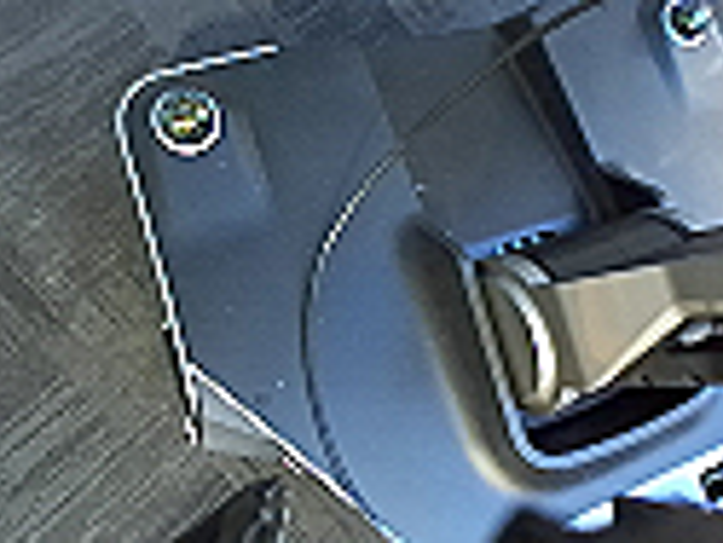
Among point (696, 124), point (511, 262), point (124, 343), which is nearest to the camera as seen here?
point (511, 262)

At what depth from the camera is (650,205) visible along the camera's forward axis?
1.624 feet

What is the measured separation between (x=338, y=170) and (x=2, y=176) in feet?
1.496

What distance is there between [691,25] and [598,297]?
377 mm

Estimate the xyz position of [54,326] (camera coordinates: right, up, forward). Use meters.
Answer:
(-0.379, -0.068, 0.626)

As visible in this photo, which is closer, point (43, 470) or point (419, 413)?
point (419, 413)

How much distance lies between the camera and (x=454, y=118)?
1.671 feet

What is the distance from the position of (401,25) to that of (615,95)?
0.373 metres

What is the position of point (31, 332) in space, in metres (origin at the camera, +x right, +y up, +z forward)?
(-0.404, -0.075, 0.619)

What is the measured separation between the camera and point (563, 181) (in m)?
0.513

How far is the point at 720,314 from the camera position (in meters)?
0.312

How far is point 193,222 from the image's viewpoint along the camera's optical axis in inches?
16.53

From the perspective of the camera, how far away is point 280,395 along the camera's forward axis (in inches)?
15.98

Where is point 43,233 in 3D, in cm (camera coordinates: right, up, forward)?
(-39.4, 4.7, 63.0)

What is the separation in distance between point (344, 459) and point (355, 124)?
28.4 centimetres

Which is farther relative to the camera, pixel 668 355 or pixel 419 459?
pixel 419 459

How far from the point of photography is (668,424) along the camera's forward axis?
0.441 metres

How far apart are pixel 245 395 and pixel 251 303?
0.241ft

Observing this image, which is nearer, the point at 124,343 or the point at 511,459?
the point at 511,459

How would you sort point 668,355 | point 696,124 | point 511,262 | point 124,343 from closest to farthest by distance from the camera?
point 668,355 < point 511,262 < point 696,124 < point 124,343

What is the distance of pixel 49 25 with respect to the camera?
2.142 feet

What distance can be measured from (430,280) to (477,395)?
0.102m

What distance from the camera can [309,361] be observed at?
41.5cm
